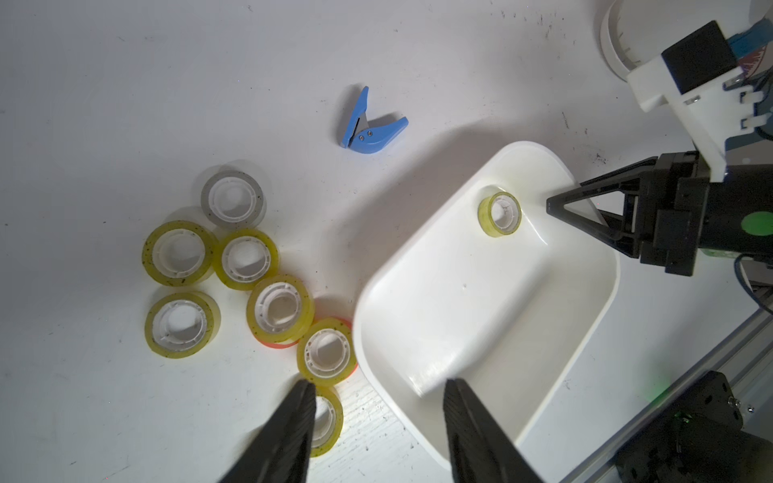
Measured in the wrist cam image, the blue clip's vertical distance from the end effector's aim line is 0.05 m up.
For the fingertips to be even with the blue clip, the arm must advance 0.20 m.
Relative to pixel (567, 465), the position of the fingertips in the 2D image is higher.
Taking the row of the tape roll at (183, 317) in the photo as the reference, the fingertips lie below it.
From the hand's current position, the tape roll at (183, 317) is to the left.
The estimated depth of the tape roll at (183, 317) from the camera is 0.22 m.
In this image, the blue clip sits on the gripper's left.
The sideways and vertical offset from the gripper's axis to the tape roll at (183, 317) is 0.16 m left and 0.06 m down.
